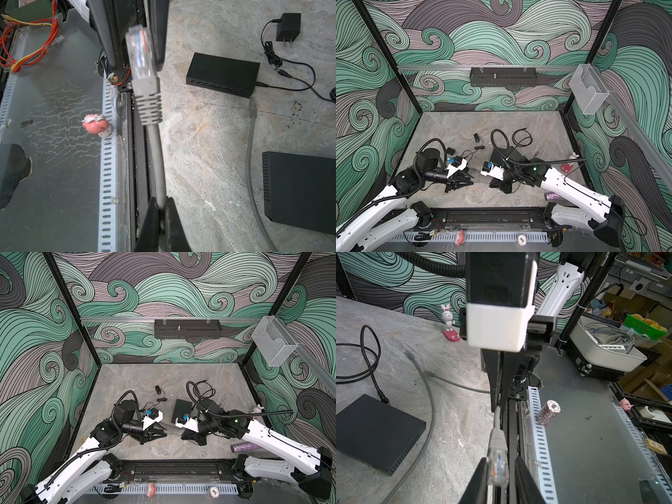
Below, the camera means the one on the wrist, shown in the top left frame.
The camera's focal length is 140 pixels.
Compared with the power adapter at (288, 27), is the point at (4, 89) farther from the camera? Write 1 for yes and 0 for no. 1
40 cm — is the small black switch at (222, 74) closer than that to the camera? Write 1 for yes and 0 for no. 1
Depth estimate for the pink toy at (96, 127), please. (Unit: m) Depth: 0.294 m.
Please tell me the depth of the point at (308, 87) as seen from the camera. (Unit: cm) Around 28.9 cm.
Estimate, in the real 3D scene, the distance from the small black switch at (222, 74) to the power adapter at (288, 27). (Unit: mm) 170 mm
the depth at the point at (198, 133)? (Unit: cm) Approximately 30.8 cm.
